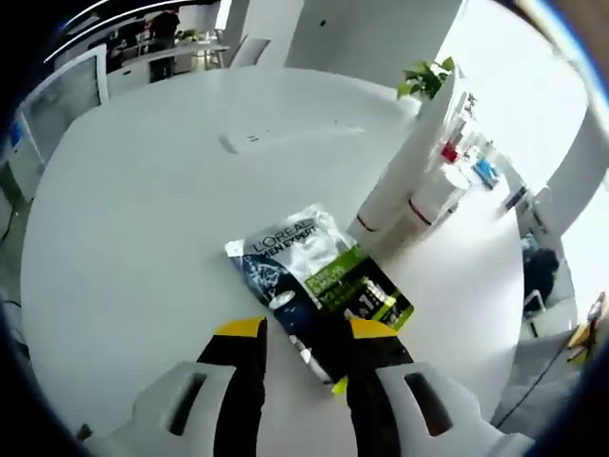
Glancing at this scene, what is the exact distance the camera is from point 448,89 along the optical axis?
0.229 feet

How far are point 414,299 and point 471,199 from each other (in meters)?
0.399

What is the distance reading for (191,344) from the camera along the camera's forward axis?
11.6 centimetres

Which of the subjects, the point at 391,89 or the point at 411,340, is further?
the point at 391,89

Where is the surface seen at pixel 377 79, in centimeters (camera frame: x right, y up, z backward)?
(84.5, 181.9, -188.0)

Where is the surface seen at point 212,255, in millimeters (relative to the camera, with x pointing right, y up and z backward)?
(-84, -24, -163)

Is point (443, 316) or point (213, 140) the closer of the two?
point (443, 316)

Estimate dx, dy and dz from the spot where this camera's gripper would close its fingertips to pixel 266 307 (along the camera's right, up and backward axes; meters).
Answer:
(-0.030, -0.012, -0.024)

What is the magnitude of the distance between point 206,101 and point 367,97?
60.5 centimetres

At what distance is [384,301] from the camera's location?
0.165m

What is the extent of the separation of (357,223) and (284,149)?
0.164 m

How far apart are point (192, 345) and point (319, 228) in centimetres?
15.6

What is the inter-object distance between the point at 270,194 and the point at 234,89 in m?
0.394

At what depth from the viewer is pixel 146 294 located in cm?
12.3

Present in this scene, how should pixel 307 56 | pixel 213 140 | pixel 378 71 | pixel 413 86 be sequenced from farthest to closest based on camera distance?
1. pixel 307 56
2. pixel 378 71
3. pixel 413 86
4. pixel 213 140

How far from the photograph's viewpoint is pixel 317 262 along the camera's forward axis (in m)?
0.174

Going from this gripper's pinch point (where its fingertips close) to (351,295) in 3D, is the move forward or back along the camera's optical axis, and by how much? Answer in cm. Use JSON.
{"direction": "forward", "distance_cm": 3.8}

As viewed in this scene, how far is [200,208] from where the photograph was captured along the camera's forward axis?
186 mm

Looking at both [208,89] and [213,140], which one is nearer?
[213,140]

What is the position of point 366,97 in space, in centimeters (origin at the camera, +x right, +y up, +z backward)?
(22.9, 51.0, -64.9)

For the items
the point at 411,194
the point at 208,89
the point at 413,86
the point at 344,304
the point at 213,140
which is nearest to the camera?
the point at 411,194

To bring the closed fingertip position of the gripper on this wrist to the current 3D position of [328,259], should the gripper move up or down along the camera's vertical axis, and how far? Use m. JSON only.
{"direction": "up", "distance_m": 0.022}

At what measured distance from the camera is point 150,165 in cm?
20.1

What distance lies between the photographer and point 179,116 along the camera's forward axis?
0.928ft

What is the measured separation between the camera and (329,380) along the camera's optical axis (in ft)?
0.390

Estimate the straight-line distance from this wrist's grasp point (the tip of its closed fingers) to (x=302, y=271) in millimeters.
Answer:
43

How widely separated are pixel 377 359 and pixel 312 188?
206 mm
